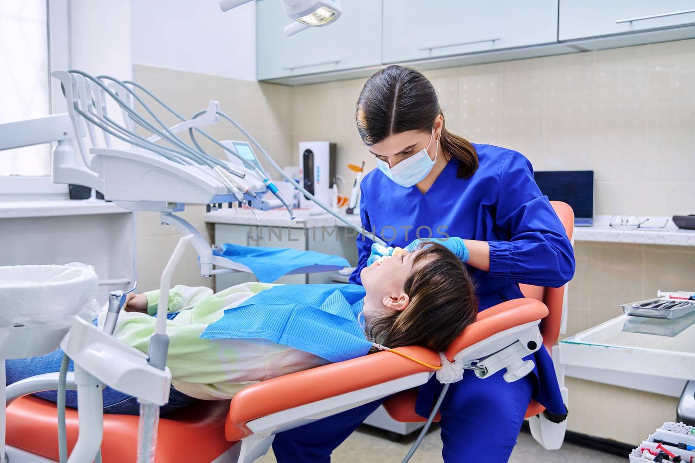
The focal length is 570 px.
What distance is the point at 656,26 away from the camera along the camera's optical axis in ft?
6.55

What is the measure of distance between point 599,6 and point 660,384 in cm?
145

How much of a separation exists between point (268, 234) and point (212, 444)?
1.77 meters

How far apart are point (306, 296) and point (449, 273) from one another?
33 centimetres

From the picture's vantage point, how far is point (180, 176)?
52.7 inches

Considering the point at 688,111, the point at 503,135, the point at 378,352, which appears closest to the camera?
the point at 378,352

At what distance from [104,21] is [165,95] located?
42 centimetres

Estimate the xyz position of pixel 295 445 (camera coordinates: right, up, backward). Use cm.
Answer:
(-13, -51, -137)

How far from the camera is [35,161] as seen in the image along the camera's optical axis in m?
2.60

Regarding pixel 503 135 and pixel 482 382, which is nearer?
pixel 482 382

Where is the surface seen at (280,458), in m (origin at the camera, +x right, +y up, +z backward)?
(-0.16, -0.56, -1.41)

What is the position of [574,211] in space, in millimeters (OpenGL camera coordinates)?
(938, 84, -2359)

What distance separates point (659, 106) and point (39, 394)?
7.58ft

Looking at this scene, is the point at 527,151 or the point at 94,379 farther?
the point at 527,151

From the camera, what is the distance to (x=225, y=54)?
3.04 m

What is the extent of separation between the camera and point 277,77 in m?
3.13

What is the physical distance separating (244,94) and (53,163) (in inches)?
65.5

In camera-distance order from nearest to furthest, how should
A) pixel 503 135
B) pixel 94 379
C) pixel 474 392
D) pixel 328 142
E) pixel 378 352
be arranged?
pixel 94 379 < pixel 378 352 < pixel 474 392 < pixel 503 135 < pixel 328 142

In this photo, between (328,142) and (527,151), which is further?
(328,142)

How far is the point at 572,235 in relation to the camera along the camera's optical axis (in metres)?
1.53

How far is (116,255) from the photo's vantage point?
251 centimetres

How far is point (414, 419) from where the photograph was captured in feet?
4.52

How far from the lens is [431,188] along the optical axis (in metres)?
1.51
